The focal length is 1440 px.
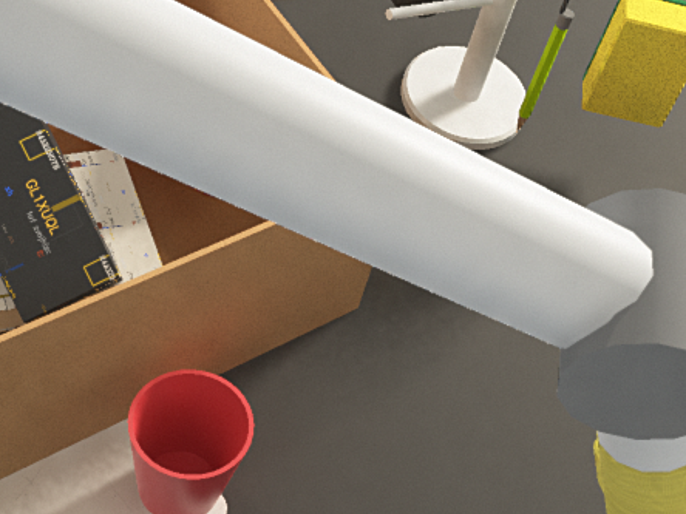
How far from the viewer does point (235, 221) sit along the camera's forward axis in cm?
111.6

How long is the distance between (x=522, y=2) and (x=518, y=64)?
0.262 ft

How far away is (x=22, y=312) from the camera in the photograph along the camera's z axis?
0.911m

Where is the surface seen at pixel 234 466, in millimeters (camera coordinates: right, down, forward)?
(-68, 131, 904)

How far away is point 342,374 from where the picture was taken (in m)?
1.057

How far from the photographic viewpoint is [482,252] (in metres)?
0.512

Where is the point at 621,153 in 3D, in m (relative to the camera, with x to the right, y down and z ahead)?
(0.242, -0.090, 1.237)

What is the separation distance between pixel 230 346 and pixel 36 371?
17.1 cm

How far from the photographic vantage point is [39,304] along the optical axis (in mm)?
913

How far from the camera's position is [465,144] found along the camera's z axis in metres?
1.198

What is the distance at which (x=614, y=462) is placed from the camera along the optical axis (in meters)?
0.616

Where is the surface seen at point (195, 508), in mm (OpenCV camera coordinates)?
(-96, 164, 944)

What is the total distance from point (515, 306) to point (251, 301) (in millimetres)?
465

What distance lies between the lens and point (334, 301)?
3.472 feet

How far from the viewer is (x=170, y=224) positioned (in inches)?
43.44
